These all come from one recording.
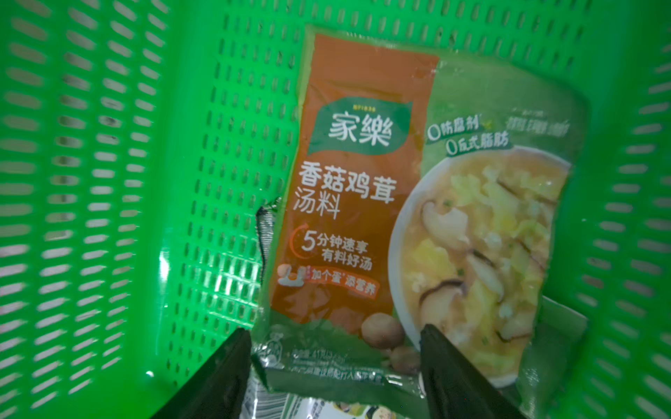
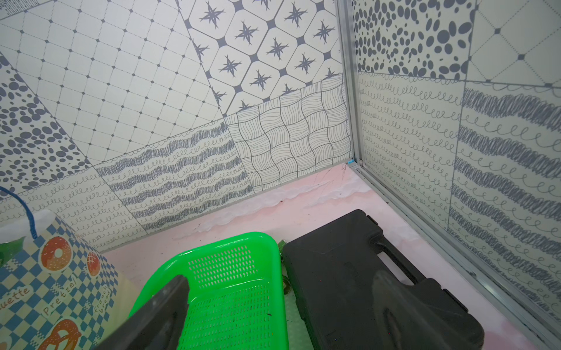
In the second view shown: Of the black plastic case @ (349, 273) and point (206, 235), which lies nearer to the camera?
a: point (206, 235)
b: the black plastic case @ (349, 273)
b
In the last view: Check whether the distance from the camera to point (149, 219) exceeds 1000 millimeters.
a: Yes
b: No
b
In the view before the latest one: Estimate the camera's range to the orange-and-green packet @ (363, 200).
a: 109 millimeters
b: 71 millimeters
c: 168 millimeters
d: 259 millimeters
a
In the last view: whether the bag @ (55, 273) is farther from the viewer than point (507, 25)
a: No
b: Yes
b
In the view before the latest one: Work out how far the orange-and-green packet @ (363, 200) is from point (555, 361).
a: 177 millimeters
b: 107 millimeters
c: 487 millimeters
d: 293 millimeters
b
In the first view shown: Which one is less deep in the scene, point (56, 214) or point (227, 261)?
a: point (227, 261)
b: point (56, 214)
b
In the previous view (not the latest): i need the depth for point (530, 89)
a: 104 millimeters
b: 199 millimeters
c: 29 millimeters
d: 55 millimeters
a
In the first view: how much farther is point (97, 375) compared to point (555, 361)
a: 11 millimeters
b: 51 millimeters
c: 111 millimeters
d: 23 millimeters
d
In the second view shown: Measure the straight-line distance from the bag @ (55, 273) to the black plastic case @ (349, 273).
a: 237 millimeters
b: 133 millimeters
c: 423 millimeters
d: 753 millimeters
c
